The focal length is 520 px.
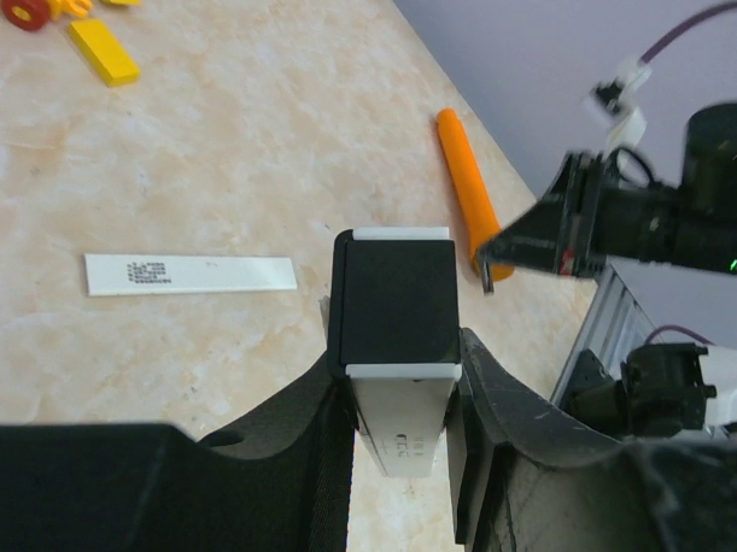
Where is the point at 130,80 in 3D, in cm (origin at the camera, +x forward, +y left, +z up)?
(41.6, 18.4, 15.2)

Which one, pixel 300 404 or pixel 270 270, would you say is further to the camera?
pixel 270 270

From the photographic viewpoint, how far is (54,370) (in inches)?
12.31

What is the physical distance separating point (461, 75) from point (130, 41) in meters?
0.494

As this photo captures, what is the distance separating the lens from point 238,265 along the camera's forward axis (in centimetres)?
41.1

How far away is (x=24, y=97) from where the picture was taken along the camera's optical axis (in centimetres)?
36.6

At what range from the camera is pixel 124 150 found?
0.394 m

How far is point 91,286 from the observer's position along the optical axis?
1.120 feet

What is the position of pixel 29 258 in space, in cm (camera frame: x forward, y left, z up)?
(32.8, 20.3, 1.1)

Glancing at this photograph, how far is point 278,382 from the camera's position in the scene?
1.289 feet

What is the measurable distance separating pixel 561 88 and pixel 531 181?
146 millimetres

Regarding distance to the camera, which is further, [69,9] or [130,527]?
[69,9]

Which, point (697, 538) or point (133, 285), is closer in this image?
point (697, 538)

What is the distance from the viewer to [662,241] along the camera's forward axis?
358mm

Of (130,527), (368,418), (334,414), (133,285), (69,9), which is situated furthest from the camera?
(69,9)

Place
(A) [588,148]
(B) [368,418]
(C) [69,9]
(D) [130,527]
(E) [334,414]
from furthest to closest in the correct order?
(A) [588,148] → (C) [69,9] → (B) [368,418] → (E) [334,414] → (D) [130,527]

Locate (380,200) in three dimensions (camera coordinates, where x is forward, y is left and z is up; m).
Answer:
(0.543, -0.014, 0.078)

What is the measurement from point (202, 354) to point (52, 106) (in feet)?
0.660

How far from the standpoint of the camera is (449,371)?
0.294ft

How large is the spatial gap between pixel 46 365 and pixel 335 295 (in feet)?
0.928

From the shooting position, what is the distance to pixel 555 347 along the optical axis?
632 mm

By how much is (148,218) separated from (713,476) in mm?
398

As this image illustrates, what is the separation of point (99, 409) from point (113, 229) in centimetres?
12.1
